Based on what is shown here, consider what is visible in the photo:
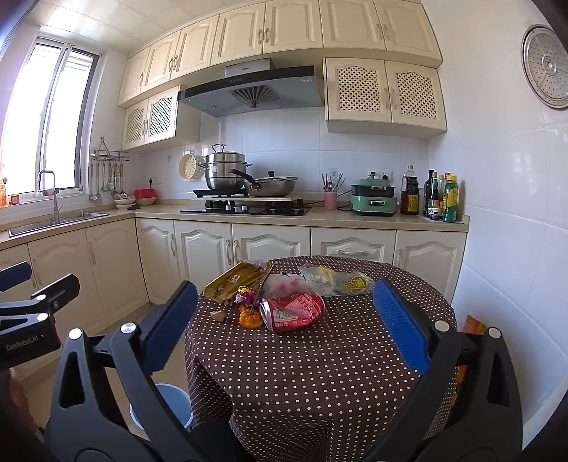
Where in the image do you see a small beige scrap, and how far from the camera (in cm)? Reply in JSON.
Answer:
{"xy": [217, 315], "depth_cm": 35.4}

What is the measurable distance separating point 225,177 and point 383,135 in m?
1.134

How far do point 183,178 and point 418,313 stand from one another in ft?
6.531

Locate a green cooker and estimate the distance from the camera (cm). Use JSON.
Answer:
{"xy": [373, 203], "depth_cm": 104.3}

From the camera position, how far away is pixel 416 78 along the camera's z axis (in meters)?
0.973

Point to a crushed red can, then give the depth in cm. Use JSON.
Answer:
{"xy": [293, 311], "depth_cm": 34.5}

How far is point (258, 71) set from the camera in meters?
1.034

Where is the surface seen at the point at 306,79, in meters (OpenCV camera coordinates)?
(0.114, -0.755, 1.011)

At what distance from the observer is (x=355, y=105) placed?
3.636 ft

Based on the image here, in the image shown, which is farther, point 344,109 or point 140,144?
point 140,144

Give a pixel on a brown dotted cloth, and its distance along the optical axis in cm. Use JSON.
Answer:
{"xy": [320, 373], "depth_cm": 23.5}

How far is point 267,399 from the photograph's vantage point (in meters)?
0.196

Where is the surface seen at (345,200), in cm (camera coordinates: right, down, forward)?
(41.4, -12.4, 148.0)

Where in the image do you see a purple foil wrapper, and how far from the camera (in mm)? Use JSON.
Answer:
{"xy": [247, 295], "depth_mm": 364}

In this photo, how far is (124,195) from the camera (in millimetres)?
1648

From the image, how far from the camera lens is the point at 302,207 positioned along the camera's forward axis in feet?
4.368

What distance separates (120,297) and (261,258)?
3.551ft

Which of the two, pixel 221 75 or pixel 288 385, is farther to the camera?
pixel 221 75

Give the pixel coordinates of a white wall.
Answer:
[515,249]

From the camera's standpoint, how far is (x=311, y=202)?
154.6 centimetres

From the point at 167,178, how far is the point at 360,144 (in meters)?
1.736

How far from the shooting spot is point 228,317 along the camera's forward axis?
373 millimetres

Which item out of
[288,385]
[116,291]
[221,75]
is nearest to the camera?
[288,385]
